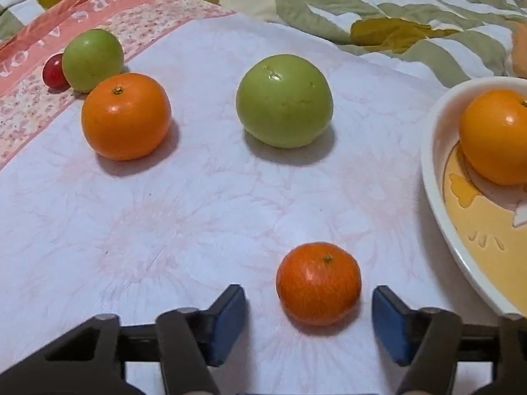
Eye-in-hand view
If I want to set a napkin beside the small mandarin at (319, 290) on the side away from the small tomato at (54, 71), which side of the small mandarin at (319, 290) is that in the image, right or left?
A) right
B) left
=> A
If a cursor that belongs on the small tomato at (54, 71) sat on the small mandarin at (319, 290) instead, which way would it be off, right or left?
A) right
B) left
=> A
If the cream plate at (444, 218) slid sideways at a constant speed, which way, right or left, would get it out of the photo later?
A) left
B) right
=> A
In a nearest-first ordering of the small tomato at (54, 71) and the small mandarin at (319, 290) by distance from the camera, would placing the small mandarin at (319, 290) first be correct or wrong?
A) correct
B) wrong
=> A
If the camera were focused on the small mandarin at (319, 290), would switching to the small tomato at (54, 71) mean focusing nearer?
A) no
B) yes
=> A
